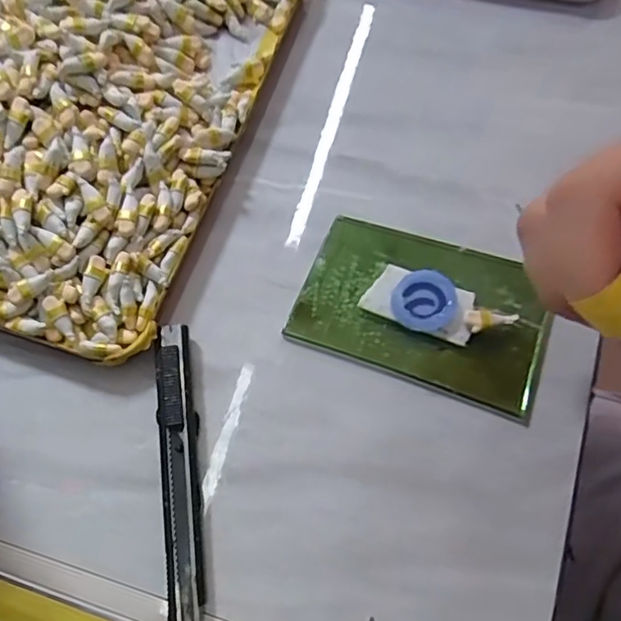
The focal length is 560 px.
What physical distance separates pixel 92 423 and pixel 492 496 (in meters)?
0.170

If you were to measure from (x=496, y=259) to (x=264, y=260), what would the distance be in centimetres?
10.2

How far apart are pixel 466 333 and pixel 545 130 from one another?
11.5 cm

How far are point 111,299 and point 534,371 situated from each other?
183mm

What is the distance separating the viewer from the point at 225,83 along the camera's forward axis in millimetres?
301

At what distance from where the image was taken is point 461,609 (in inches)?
8.27

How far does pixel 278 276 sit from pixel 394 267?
5.2cm

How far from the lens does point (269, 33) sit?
319 millimetres

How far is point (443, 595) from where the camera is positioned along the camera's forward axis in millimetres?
212

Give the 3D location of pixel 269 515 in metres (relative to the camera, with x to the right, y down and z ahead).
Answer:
(-0.017, 0.084, 0.219)

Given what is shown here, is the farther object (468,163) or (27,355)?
(468,163)

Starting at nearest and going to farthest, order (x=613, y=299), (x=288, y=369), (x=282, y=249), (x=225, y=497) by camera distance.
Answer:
(x=613, y=299), (x=225, y=497), (x=288, y=369), (x=282, y=249)

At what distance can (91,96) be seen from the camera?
10.26 inches

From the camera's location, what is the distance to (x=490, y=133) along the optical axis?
0.301 meters

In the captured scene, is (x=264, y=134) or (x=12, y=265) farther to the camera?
(x=264, y=134)

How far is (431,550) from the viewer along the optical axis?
0.218 m

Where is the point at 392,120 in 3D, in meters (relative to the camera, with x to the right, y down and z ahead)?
(0.037, -0.089, 0.305)

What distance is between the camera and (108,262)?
24.6cm

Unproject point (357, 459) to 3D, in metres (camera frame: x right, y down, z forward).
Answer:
(0.019, 0.063, 0.231)

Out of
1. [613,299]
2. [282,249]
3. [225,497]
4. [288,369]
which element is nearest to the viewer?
[613,299]

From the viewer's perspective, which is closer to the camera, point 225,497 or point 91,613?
point 91,613

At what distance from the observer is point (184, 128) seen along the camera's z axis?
275 millimetres

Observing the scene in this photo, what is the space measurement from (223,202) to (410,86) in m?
0.112
